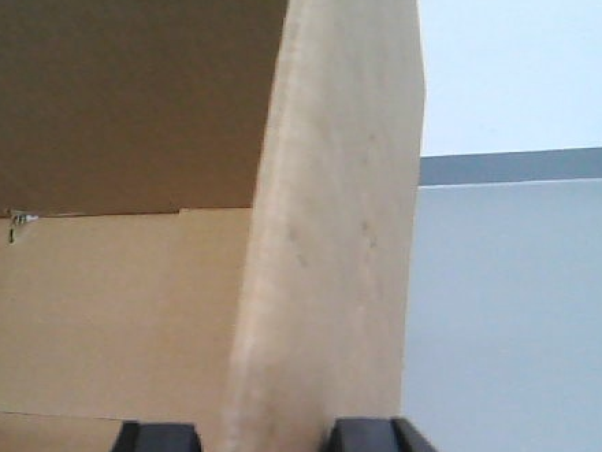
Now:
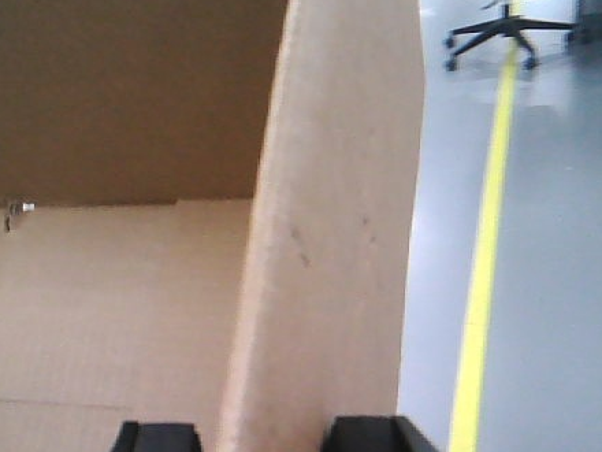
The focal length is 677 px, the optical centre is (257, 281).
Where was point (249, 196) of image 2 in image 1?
[249, 200]
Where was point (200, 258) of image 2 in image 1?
[201, 259]
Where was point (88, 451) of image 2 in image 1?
[90, 451]
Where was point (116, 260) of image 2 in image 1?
[118, 262]
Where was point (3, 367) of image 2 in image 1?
[6, 368]
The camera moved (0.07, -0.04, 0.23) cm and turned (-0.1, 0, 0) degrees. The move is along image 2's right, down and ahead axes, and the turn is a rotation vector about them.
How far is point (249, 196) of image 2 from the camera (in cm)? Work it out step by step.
Same point in image 1: (249, 200)
Lens distortion: small
With the camera's turn undone = (249, 200) rotated by (0.1, 0, 0) degrees = (249, 199)
Parallax in y = 199 − 196 = 3 px, too small to triangulate
Depth by eye ≈ 37.5 cm
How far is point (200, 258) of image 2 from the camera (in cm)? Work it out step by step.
Same point in image 1: (201, 259)
Lens distortion: small
With the camera's turn undone = (201, 259) rotated by (0.1, 0, 0) degrees = (201, 258)
Parallax in x = 201 − 200 = 1 px, too small to triangulate
Depth by eye ≈ 37.0 cm
